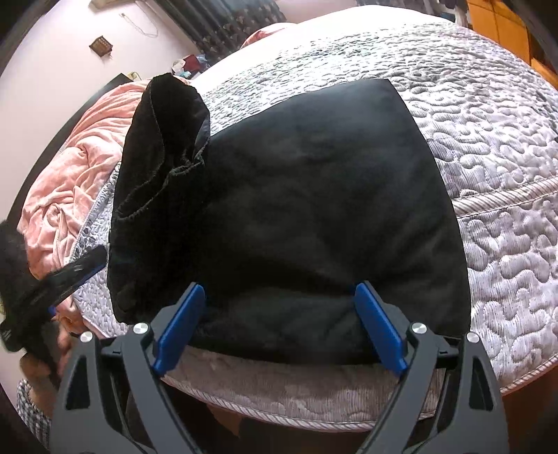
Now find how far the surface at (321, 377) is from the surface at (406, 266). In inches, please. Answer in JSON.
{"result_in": 3.8}
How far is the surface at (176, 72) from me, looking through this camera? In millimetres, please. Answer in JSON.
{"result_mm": 1861}
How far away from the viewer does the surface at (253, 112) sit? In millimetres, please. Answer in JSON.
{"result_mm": 322}
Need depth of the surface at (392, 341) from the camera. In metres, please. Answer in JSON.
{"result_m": 0.068}
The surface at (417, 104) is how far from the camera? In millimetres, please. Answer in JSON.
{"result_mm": 176}
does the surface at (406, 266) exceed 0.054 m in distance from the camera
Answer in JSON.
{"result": true}
